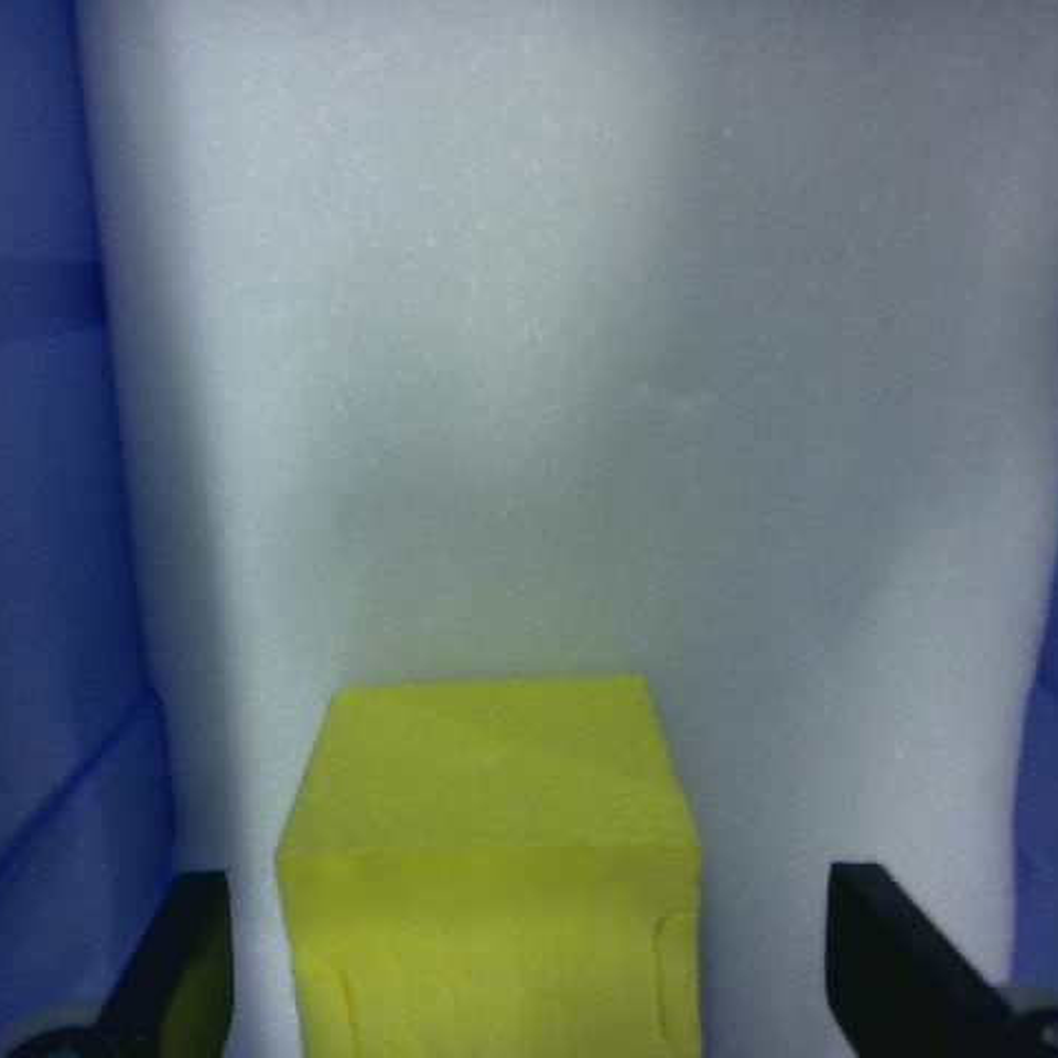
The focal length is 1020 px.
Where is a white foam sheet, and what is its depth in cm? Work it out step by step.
Pixel: (616, 351)
Edges: (135, 527), (1056, 527)
Apparent size = 1056 - 135 = 921 px
True size ≈ 16.7 cm
Distance = focal length * true size / apparent size = 1020 * 16.7 / 921 = 18.5 cm
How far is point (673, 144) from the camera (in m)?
0.169
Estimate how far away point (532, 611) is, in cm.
19.1
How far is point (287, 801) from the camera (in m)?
0.202
